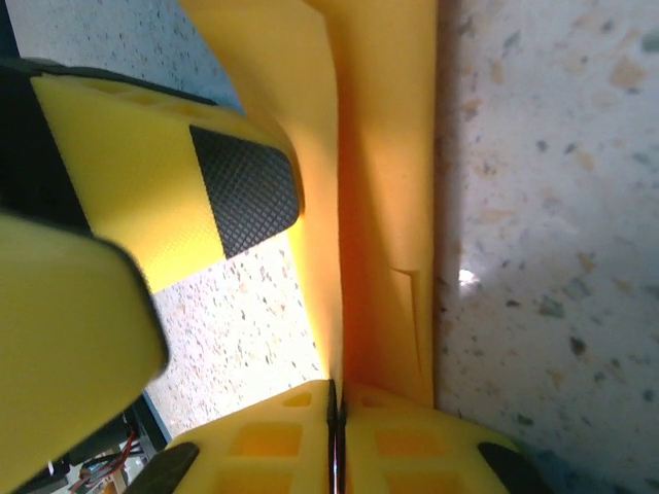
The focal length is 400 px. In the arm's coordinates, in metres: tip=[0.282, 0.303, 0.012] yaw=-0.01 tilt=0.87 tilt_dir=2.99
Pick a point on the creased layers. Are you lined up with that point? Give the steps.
Creased layers: pixel (383, 206)
Where the gripper would land if lowered vertically: (353, 390)
Offset right in the image ≈ 0.013 m
Offset up in the image ≈ 0.048 m
Image right, in the arm's axes = (cos(yaw), sin(yaw)) = (cos(-0.01), sin(-0.01)) = (1.000, -0.010)
Image up, in the arm's axes = (-sin(yaw), cos(yaw)) = (0.010, 1.000)
Move = offset right * image right + offset up * image up = 0.013 * (1.000, -0.010) + 0.048 * (0.010, 1.000) = (0.013, 0.048) m
New position = tip + move = (0.282, 0.303) + (0.013, 0.048) = (0.295, 0.351) m
Length of the move = sqrt(0.013^2 + 0.048^2) = 0.050 m
Lined up (within 0.02 m)? 0.050 >= 0.02, so no
